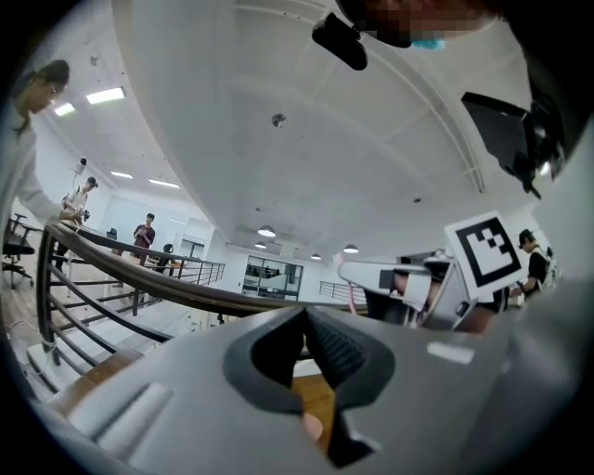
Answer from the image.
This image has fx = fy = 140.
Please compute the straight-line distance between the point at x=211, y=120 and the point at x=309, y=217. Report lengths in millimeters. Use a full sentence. The point at x=211, y=120 and the point at x=309, y=217 are 3657 millimeters apart.
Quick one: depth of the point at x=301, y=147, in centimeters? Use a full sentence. The distance from the camera to the point at x=301, y=147 is 233.5 centimeters.
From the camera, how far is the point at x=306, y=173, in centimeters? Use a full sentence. The point at x=306, y=173 lies at roughly 294.8 centimeters from the camera.
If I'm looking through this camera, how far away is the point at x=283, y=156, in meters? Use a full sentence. The distance from the camera to the point at x=283, y=156 is 2.557 meters.
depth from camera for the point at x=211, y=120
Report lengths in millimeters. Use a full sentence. Looking through the camera, the point at x=211, y=120 is about 1454 millimeters away.
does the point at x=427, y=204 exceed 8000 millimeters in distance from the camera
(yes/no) no
